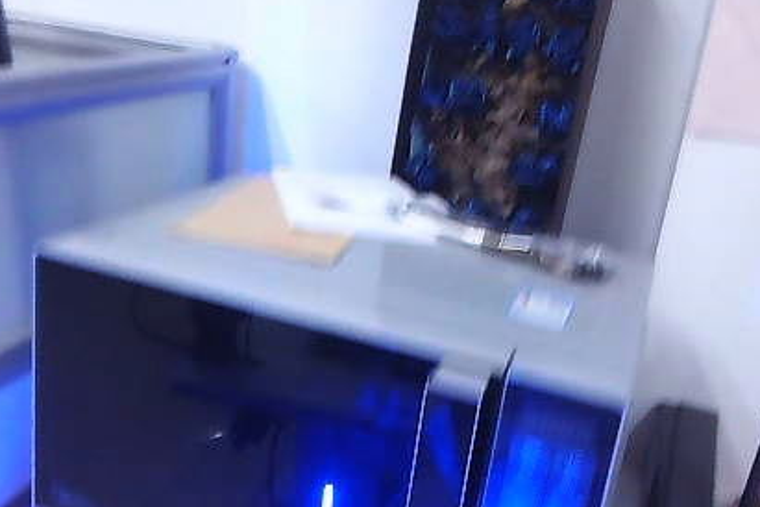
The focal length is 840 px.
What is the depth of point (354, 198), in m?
0.865
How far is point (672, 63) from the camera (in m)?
1.022
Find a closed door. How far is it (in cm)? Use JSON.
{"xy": [228, 445], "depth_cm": 63.5}
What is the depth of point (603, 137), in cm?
106.8
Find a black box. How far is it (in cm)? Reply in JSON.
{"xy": [505, 56], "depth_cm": 100.4}
